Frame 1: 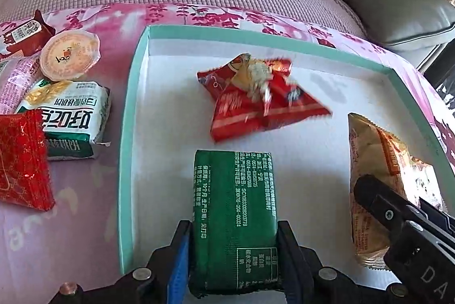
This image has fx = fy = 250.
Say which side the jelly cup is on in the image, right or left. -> left
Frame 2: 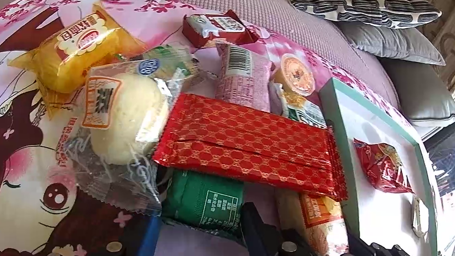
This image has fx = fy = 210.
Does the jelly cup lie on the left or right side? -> right
